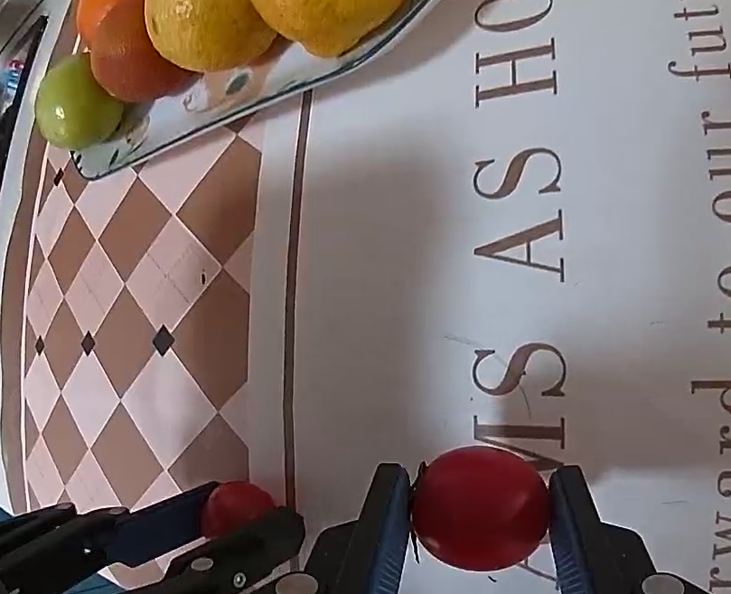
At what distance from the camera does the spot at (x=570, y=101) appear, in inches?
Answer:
6.2 in
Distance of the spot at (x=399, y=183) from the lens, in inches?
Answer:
7.4 in
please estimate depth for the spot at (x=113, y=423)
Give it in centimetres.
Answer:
27.7 cm
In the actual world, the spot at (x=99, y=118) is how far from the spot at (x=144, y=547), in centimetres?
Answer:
20.5 cm
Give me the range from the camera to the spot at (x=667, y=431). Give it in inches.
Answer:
5.1 in
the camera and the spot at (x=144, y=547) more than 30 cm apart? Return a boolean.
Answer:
false
